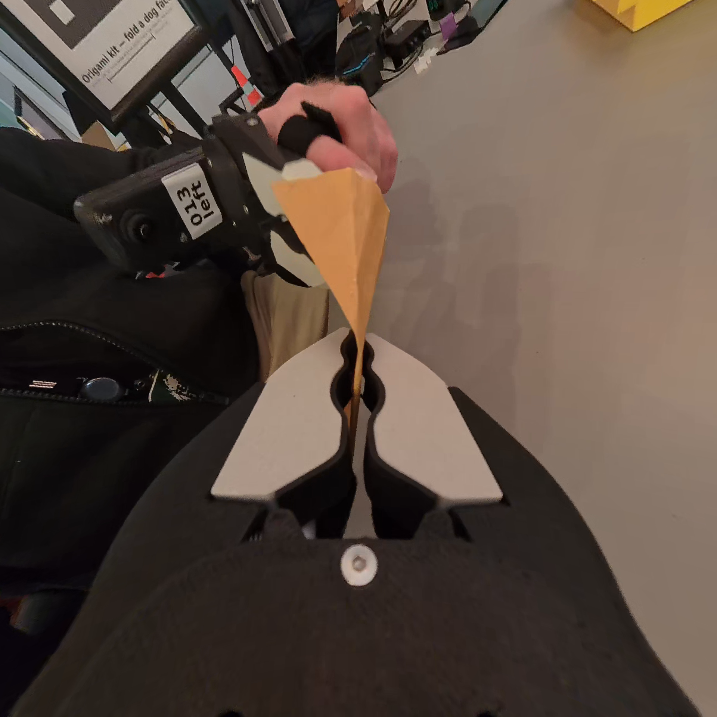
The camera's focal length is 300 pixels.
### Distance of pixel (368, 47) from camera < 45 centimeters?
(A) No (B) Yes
(A) No

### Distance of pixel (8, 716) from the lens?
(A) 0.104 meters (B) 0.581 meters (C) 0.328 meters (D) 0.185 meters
(D) 0.185 meters

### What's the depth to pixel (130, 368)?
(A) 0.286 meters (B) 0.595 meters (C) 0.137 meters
(A) 0.286 meters

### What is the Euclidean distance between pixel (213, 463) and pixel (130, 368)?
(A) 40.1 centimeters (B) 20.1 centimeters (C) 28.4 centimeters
(C) 28.4 centimeters

